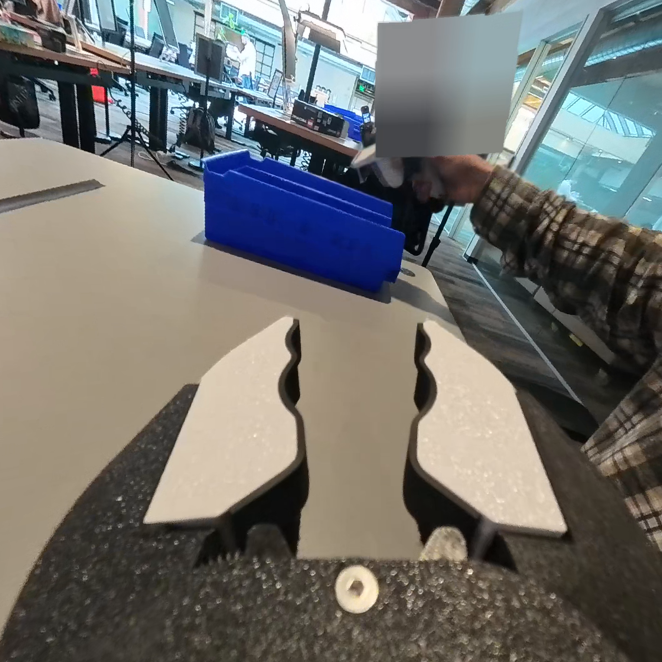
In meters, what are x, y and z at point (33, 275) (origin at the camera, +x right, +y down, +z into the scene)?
(-0.264, -0.049, 0.343)

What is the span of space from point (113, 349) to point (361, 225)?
1.077ft

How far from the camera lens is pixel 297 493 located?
2.82 inches

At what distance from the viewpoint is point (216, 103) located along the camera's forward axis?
4.966 metres

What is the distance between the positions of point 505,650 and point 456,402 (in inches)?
2.02

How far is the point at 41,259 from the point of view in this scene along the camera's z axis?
0.369 meters

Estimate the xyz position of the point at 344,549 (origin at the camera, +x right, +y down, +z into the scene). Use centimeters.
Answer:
(0.9, 13.0, 20.2)

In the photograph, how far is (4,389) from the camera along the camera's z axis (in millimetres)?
237

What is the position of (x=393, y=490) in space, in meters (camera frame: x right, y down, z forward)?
(0.047, 0.117, 0.246)

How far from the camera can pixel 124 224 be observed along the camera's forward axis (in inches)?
19.24

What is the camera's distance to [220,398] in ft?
0.294

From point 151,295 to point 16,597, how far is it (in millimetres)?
267

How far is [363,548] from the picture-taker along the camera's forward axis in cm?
20.4

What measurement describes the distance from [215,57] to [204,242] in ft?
12.887

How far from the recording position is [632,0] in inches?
108.04

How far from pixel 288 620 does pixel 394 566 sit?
1.6 cm

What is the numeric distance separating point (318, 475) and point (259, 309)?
0.220 m

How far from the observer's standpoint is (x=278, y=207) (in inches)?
19.17
